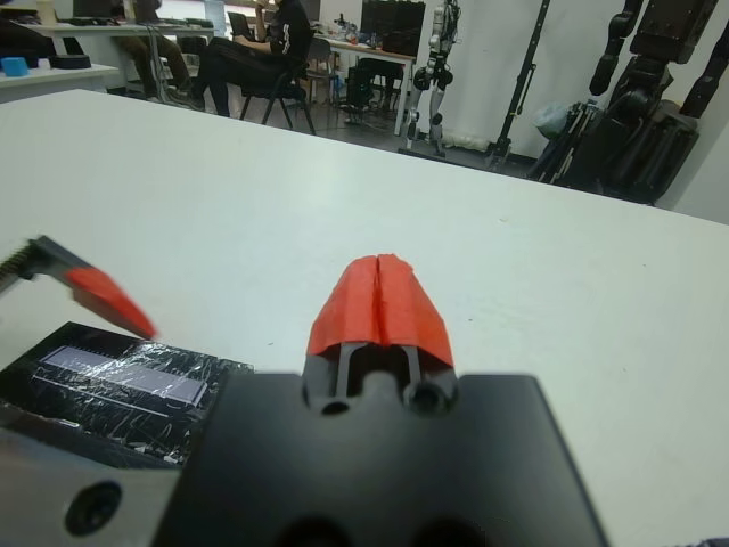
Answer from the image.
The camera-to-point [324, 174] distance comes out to 0.49m.
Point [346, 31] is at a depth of 3.80m.
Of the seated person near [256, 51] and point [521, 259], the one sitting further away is the seated person near [256, 51].
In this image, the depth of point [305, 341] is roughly 0.23m.
